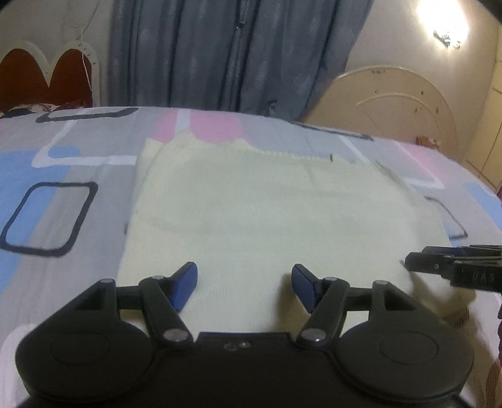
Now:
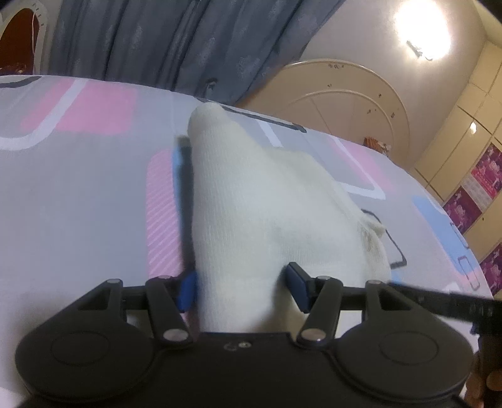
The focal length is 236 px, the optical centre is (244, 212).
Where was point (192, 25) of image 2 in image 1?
[243, 51]
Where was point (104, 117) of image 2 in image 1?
[225, 139]
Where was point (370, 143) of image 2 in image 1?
[422, 141]
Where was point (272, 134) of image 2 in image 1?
[351, 145]
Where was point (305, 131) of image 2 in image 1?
[372, 139]
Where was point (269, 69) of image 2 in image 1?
[321, 84]
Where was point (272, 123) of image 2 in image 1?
[347, 136]
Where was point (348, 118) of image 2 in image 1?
[398, 120]
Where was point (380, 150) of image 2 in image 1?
[431, 146]
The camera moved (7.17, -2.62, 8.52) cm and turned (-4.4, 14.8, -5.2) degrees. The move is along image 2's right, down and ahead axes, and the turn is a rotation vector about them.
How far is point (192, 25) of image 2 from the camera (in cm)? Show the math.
Same point in image 1: (243, 51)
Lens distortion: too large to triangulate
Estimated depth ≈ 84.6 cm
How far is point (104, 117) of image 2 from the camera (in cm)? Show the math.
Same point in image 1: (225, 139)
Lens distortion: too large to triangulate
Estimated depth ≈ 24.5 cm
